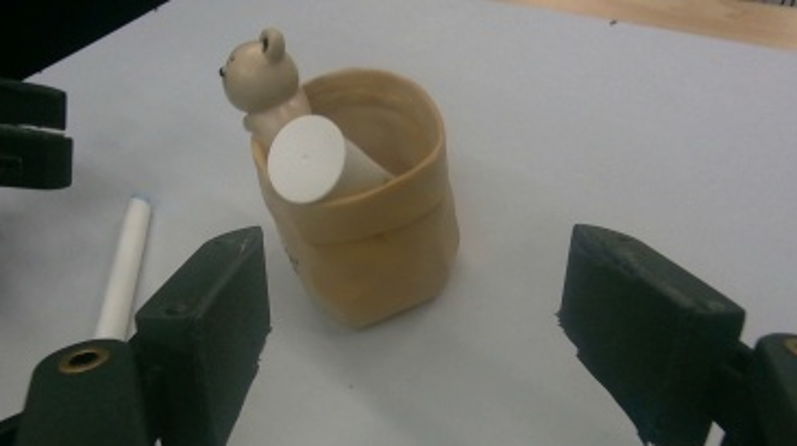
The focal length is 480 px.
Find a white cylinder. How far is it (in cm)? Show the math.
Position in the image: (305, 157)
Edges: (278, 133), (345, 195)
Span in pixels = sqrt((345 - 278)**2 + (195 - 133)**2) = 91 px
Real span ~ 2.8 cm
Distance from the camera = focal length * real span / span in pixels = 480 * 2.8 / 91 = 14.8 cm
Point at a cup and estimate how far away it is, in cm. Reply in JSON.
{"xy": [369, 238], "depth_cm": 15.6}
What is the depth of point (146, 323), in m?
0.07
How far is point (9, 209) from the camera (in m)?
0.29
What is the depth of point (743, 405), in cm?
6.5
